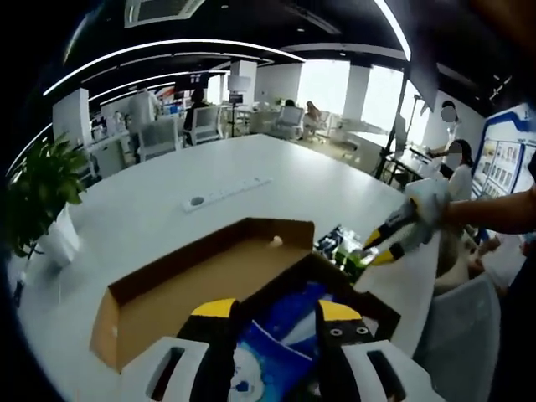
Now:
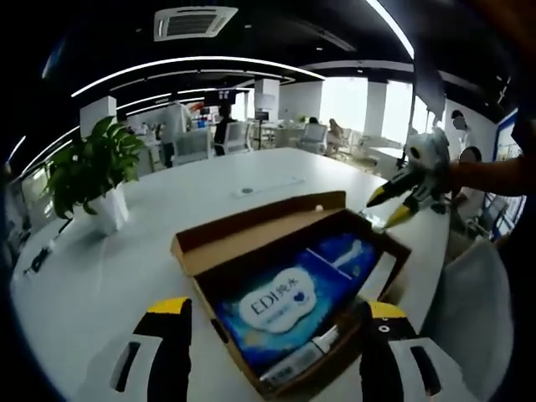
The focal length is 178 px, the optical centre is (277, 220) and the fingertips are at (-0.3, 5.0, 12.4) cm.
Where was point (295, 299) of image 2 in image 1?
[238, 389]
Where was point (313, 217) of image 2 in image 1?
[269, 260]
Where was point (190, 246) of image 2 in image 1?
[126, 298]
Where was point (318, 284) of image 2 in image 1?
[266, 367]
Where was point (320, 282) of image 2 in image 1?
[268, 365]
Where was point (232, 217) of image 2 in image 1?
[165, 259]
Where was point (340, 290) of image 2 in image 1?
[294, 372]
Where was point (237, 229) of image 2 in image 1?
[172, 274]
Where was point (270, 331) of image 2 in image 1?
out of view
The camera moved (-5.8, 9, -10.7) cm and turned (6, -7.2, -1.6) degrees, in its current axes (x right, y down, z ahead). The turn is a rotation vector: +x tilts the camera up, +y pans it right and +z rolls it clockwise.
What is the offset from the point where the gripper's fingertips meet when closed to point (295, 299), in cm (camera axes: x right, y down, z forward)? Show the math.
In image 1: (238, 389)
Lens distortion: too large to triangulate
Depth by eye: about 21.7 cm
Right of the camera: about 2.4 cm
Down from the camera: about 10.4 cm
From the fingertips = (right, down, depth) - fingertips = (2.4, 10.4, 21.7) - (-0.3, 5.0, 12.4) = (2.7, 5.4, 9.3) cm
Would closing now pinch that exact spot? no
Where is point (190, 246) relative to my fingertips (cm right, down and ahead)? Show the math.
In image 1: (126, 298)
Lens distortion: too large to triangulate
Depth by eye: about 31.5 cm
Right of the camera: about -17.0 cm
Down from the camera: about 5.2 cm
From the fingertips = (right, down, depth) - fingertips = (-17.0, 5.2, 31.5) - (-0.3, 5.0, 12.4) = (-16.7, 0.2, 19.1) cm
Would closing now pinch that exact spot? no
